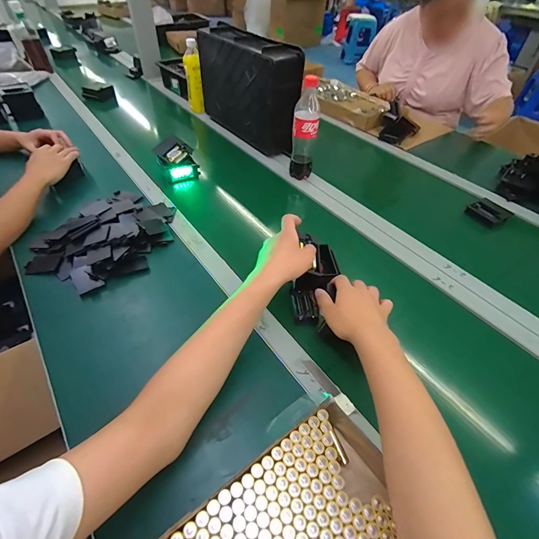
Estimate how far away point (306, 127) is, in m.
0.765
